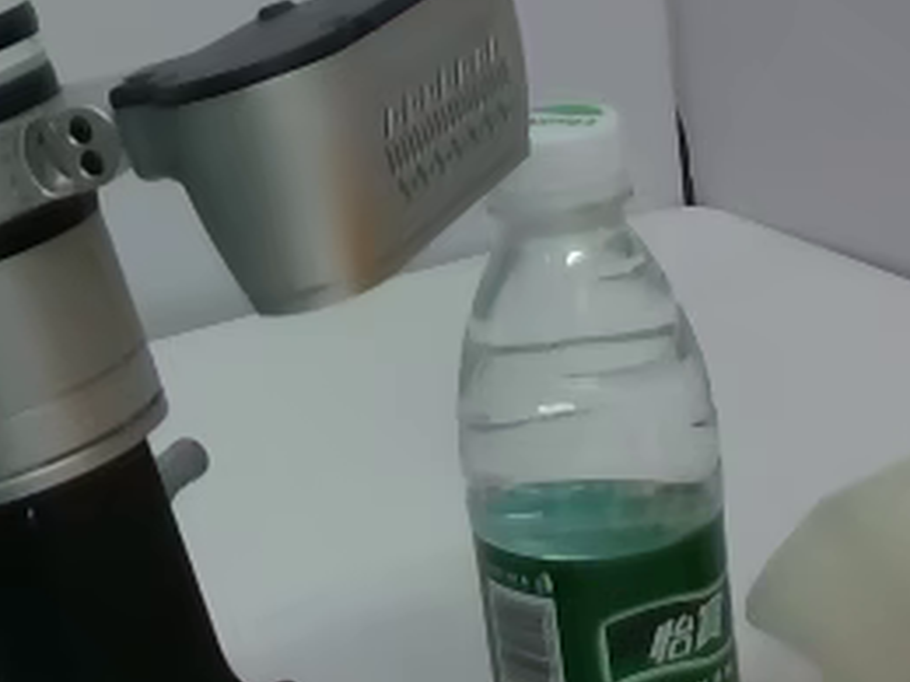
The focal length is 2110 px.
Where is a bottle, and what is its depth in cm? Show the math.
Pixel: (589, 421)
Endpoints: (466, 493), (720, 471)
Size in the image = √((720 − 466)² + (493 − 471)²) = 255 px
Real size ≈ 5.8 cm
Depth = focal length × real size / size in the image = 2110 × 5.8 / 255 = 48.0 cm
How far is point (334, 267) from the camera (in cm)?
36.4
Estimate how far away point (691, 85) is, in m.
0.980
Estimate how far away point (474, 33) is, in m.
0.393
